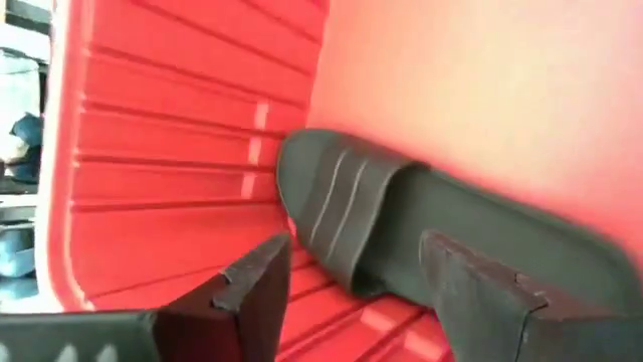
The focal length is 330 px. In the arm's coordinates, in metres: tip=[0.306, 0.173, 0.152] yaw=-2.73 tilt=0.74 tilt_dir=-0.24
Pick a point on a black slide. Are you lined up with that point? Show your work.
Black slide: at (369, 200)
Spot straight below the gripper: (458, 223)
Offset right in the picture ≈ -0.057 m
Offset up in the picture ≈ 0.016 m
Picture right, in the arm's axes = (cos(yaw), sin(yaw)) = (cos(-2.73), sin(-2.73)) = (-0.916, -0.400)
Picture up, in the arm's axes = (-sin(yaw), cos(yaw)) = (0.400, -0.916)
Move = offset right · picture right + offset up · picture up = -0.057 · (-0.916, -0.400) + 0.016 · (0.400, -0.916) = (0.059, 0.008) m
New position = tip + move = (0.306, 0.173) + (0.059, 0.008) = (0.365, 0.181) m
Length of the move = √(0.059² + 0.008²) = 0.060 m
Lined up (within 0.02 m)? 0.060 ≥ 0.02, so no
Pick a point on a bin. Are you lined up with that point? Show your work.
Bin: at (492, 85)
Spot straight below the gripper: (458, 223)
Offset right in the picture ≈ 0.023 m
Offset up in the picture ≈ 0.095 m
Picture right, in the arm's axes = (cos(yaw), sin(yaw)) = (cos(-2.73), sin(-2.73)) = (-0.916, -0.400)
Picture up, in the arm's axes = (-sin(yaw), cos(yaw)) = (0.400, -0.916)
Move = offset right · picture right + offset up · picture up = 0.023 · (-0.916, -0.400) + 0.095 · (0.400, -0.916) = (0.017, -0.096) m
New position = tip + move = (0.306, 0.173) + (0.017, -0.096) = (0.323, 0.077) m
Length of the move = √(0.017² + (-0.096)²) = 0.097 m
Lined up (within 0.02 m)? 0.097 ≥ 0.02, so no
